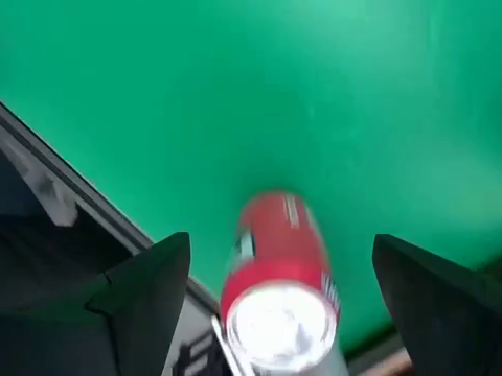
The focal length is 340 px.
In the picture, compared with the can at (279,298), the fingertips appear higher.
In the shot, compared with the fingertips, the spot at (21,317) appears lower.
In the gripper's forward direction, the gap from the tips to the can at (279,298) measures 4 cm.
